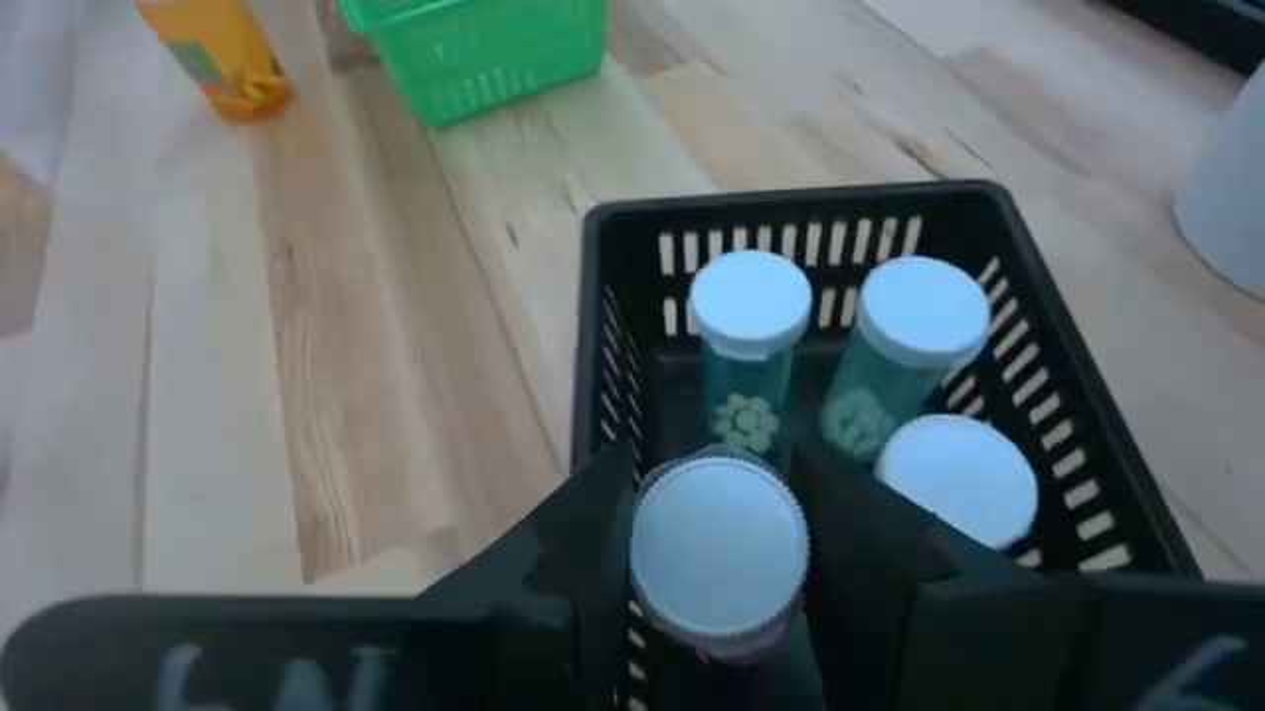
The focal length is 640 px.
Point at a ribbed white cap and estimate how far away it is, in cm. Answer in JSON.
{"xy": [718, 555], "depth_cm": 8.3}
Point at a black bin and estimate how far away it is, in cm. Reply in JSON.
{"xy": [1030, 388], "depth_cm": 16.0}
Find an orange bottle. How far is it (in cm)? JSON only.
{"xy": [208, 30], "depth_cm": 27.5}
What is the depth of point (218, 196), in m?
0.28
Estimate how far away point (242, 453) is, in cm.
20.7
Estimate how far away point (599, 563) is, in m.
0.07
